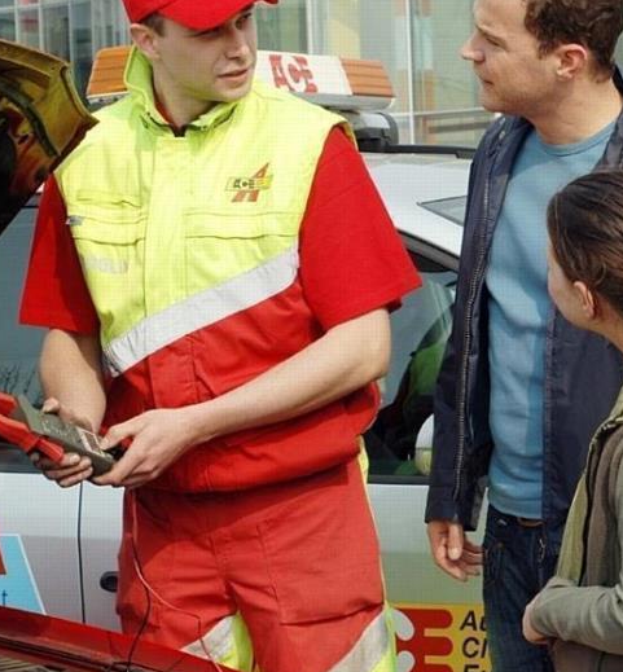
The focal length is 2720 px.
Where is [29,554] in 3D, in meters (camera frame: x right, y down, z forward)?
(-0.64, 0.50, 6.18)

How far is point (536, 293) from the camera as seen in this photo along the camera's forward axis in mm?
4569

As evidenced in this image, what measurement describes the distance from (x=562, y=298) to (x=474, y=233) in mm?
680

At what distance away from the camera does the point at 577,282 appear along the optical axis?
3.98 meters

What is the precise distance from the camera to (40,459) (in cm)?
436

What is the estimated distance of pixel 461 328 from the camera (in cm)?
471

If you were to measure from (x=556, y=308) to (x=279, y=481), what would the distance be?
1.96ft

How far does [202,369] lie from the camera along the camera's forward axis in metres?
4.65

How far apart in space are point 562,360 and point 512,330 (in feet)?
0.56

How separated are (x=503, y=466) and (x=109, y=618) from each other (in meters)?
1.67

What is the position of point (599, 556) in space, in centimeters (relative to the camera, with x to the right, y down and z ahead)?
(41, 31, 389)

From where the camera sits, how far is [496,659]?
188 inches

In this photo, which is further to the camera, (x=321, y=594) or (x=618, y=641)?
(x=321, y=594)

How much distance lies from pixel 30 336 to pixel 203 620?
1984 mm

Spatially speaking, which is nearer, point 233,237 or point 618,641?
point 618,641

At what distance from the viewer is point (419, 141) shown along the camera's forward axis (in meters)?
24.4

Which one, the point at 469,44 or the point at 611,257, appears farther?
the point at 469,44

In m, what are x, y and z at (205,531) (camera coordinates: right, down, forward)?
(-0.18, 0.34, 4.72)

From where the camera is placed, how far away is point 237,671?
443 centimetres

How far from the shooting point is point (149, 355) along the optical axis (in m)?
4.70

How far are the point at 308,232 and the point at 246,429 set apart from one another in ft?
1.18
